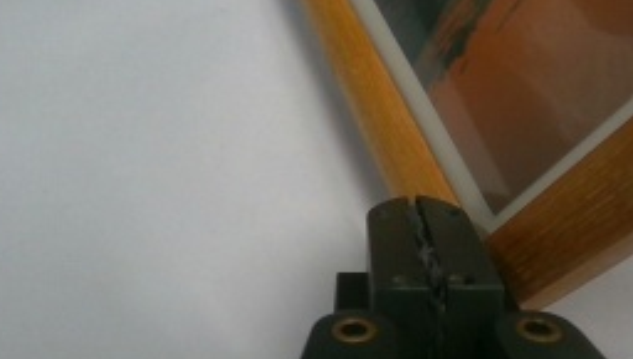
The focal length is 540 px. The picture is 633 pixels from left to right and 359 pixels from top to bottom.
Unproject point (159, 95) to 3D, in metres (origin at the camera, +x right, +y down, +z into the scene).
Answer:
(-0.041, -0.022, 0.148)

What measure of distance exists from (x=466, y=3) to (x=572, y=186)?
3.9 centimetres

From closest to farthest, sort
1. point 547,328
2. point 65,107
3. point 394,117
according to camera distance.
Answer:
point 547,328 < point 394,117 < point 65,107

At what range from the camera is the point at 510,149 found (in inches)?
3.31

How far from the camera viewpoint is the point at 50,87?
149mm

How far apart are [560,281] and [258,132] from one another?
0.09m

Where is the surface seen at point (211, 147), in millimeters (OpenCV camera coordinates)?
(-26, -8, 139)

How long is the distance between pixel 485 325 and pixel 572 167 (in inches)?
0.99

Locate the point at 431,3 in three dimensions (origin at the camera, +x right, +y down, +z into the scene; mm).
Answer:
(25, -37, 115)

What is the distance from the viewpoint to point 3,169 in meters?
0.14

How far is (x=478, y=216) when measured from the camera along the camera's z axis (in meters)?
0.09

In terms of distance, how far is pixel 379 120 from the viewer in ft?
0.34

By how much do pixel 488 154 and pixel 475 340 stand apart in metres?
0.03

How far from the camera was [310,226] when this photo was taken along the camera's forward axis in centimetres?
12.8

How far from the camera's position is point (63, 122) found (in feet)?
0.47

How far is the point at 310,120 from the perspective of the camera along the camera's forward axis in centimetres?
14.3

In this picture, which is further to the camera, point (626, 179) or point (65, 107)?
point (65, 107)

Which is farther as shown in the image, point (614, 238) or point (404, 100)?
point (404, 100)

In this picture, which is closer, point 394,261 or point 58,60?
point 394,261

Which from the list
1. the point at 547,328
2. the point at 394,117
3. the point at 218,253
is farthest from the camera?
the point at 218,253

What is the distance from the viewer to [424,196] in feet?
0.30

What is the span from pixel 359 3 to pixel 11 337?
105 mm

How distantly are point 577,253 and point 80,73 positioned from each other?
13.3 cm
